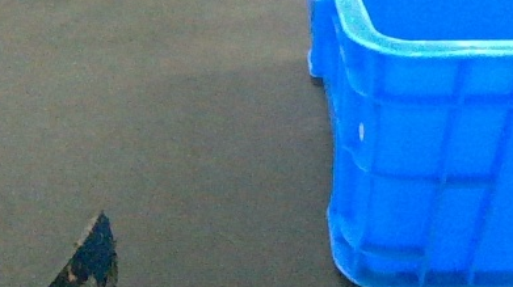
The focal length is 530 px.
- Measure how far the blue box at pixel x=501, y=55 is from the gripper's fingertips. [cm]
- 15.5 centimetres
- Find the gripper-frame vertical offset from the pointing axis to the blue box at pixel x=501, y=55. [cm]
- down by 2.5 centimetres
